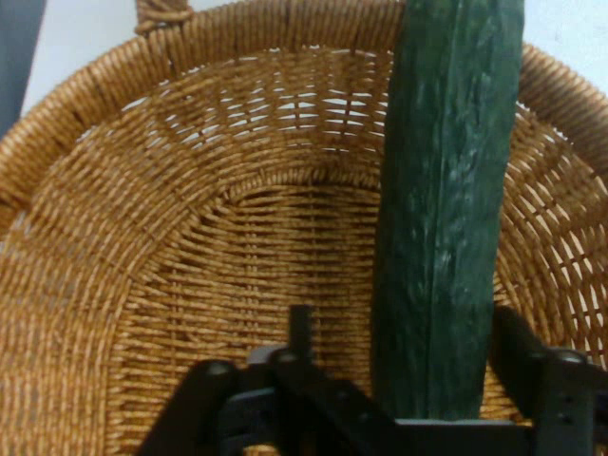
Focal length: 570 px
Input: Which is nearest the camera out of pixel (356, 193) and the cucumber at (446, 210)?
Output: cucumber at (446, 210)
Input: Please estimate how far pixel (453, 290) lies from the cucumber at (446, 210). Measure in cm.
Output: 2.4
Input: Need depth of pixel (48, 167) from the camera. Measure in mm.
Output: 215
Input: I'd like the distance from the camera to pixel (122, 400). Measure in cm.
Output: 24.3
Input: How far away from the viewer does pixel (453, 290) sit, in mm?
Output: 171
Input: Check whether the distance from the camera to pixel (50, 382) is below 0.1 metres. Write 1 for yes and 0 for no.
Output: 0
